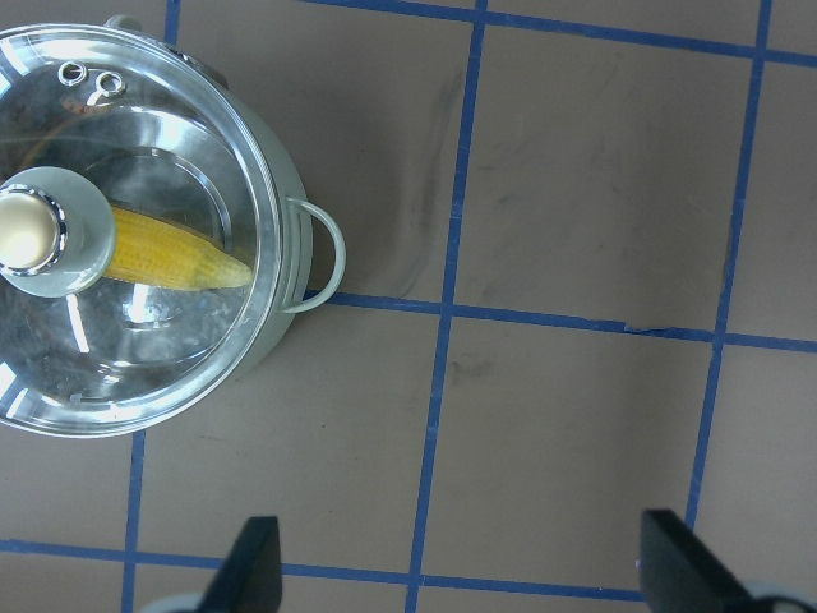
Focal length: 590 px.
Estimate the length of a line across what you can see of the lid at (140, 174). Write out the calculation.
True span ≈ 23.0 cm
Endpoints: (140, 35), (140, 428)
Apparent span = 428 − 35 = 393 px
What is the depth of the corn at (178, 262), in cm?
40.6
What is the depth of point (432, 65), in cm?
47.4
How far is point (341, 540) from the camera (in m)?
0.50
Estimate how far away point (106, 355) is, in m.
0.41
